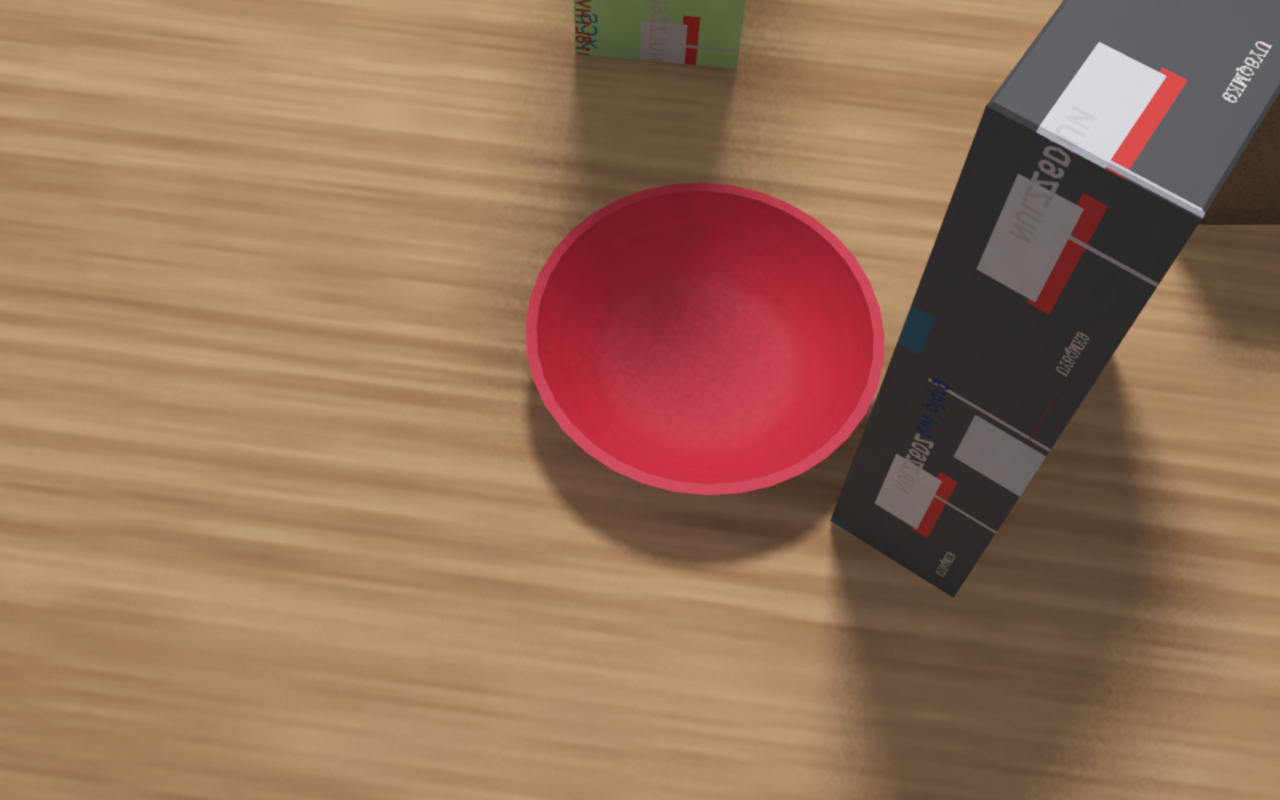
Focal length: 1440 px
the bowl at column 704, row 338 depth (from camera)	414 mm
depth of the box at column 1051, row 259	255 mm
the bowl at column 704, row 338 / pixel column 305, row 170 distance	135 mm
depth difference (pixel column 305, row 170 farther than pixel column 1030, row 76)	205 mm
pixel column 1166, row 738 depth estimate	369 mm
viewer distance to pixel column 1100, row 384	416 mm
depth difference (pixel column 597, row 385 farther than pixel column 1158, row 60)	164 mm
